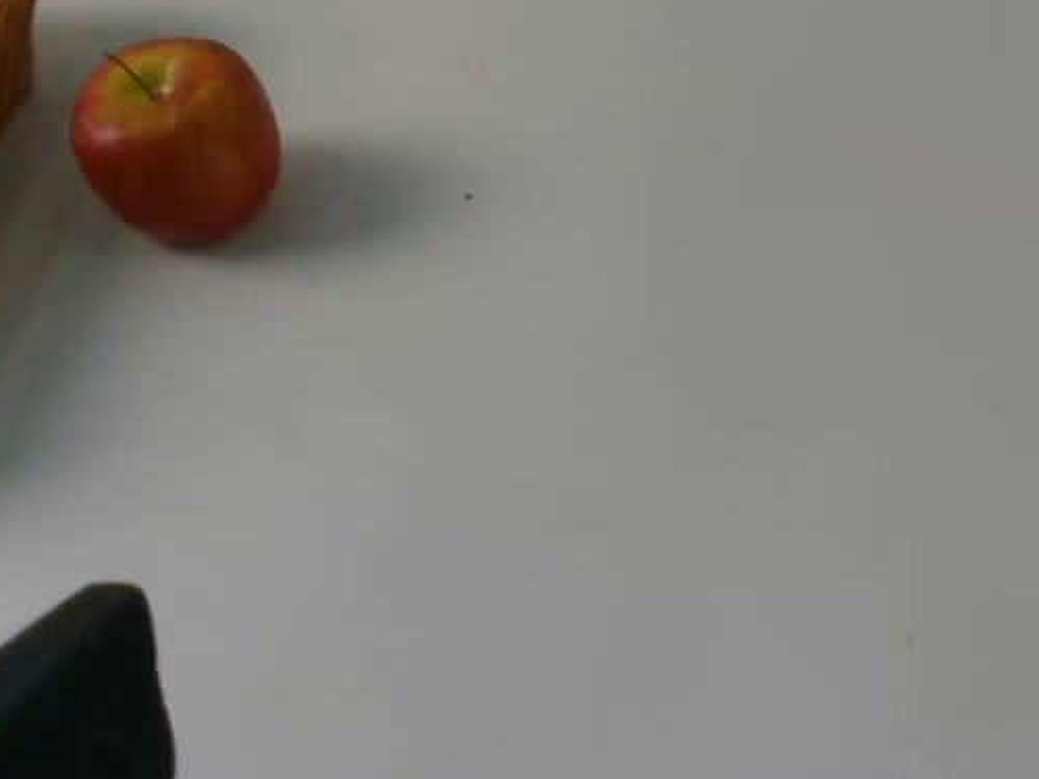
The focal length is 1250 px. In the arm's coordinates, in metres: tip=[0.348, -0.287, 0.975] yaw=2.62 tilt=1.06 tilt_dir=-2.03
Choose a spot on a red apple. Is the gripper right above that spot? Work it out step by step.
Red apple: pixel (175, 142)
Spot straight below the gripper: below the image
Error right in the image: about -0.192 m
Error up in the image: about 0.300 m
Image right, in the arm's axes = (cos(yaw), sin(yaw)) = (cos(2.62), sin(2.62)) = (-0.867, 0.498)
Image up, in the arm's axes = (-sin(yaw), cos(yaw)) = (-0.498, -0.867)
Move = error right * image right + error up * image up = -0.192 * (-0.867, 0.498) + 0.300 * (-0.498, -0.867) = (0.017, -0.356) m
New position = tip + move = (0.348, -0.287) + (0.017, -0.356) = (0.365, -0.643) m
Length of the move = sqrt(0.017^2 + (-0.356)^2) = 0.356 m
Lined up (within 0.02 m)? 0.356 >= 0.02, so no
